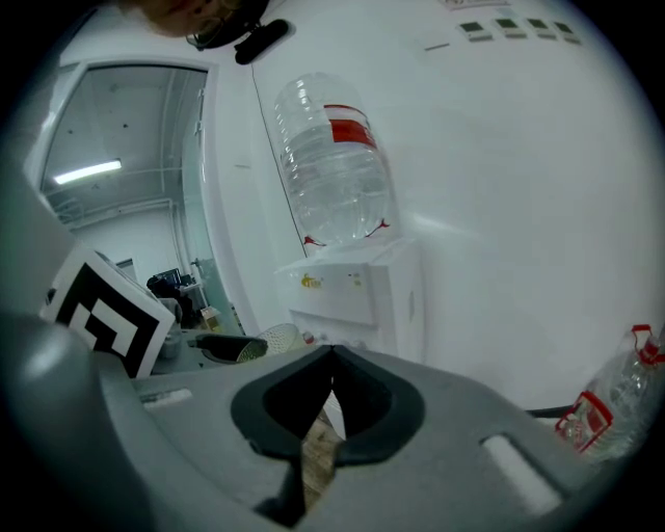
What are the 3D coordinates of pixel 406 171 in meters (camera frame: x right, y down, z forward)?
(0.211, -0.272, 0.390)

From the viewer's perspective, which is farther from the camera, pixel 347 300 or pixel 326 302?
pixel 326 302

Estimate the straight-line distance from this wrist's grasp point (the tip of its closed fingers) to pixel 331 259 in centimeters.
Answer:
19.8

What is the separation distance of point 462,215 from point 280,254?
787 millimetres

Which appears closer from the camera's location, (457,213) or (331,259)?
(331,259)

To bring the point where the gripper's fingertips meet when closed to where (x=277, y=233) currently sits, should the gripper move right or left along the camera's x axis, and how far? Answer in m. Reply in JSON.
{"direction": "left", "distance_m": 0.280}

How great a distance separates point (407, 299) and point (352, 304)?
120 millimetres

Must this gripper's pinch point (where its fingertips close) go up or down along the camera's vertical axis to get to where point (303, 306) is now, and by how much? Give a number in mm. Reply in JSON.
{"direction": "down", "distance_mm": 36}

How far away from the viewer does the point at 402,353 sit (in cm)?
26.1

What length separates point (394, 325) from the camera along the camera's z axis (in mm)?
223

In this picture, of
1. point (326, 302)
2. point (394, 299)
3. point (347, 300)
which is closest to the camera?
point (394, 299)

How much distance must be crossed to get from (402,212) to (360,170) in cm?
22.1

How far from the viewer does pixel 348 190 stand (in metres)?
0.28

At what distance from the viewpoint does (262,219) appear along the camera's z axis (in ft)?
2.72

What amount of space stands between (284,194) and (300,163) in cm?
43.2

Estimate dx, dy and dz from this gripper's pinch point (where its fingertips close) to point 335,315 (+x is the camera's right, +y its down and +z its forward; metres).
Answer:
(0.010, 0.039, 0.176)

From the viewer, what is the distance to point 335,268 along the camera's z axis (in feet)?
0.84

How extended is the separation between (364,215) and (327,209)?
76 millimetres

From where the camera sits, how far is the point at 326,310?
0.29 metres

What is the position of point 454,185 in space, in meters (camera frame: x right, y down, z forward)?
(0.320, -0.213, 0.328)

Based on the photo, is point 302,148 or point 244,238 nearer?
point 302,148

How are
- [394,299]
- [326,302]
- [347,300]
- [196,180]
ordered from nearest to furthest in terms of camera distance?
[394,299] → [347,300] → [326,302] → [196,180]

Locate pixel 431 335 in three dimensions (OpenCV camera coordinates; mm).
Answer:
(332, 235, 456)

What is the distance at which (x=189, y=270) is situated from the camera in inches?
108.50

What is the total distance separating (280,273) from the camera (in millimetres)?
371

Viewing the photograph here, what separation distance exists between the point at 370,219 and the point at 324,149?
0.564 feet

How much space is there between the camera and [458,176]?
313 mm
